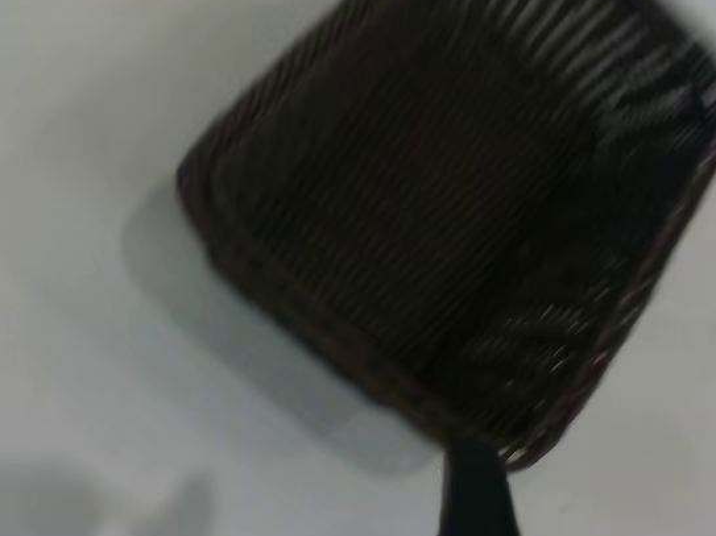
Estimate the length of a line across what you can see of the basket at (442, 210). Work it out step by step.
Physical size ~ 19.4 cm
Edges: (304, 37), (648, 301)
Apparent size = sqrt((648 - 304)**2 + (301 - 37)**2) = 434 px
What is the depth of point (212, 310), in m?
0.40
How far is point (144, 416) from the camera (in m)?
0.38
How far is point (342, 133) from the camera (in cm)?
44.3
